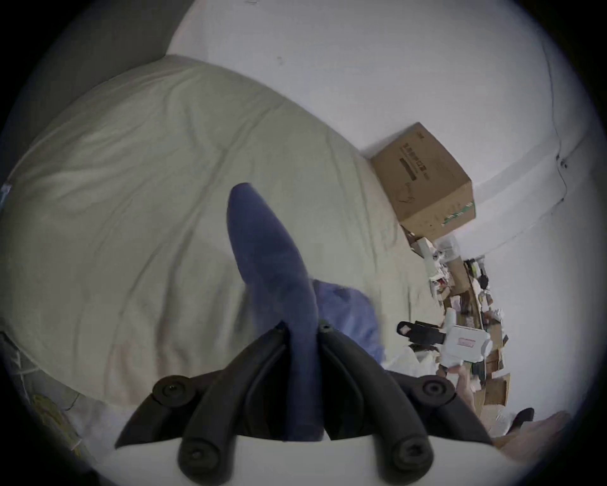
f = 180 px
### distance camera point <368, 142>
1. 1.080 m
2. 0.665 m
1

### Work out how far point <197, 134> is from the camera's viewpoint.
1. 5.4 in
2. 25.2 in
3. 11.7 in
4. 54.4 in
3

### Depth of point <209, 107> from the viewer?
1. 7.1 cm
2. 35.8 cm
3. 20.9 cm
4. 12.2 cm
2

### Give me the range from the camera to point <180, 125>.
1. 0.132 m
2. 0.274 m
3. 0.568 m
2

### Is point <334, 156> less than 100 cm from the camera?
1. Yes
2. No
1

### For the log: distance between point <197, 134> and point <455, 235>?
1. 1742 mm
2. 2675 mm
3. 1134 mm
1

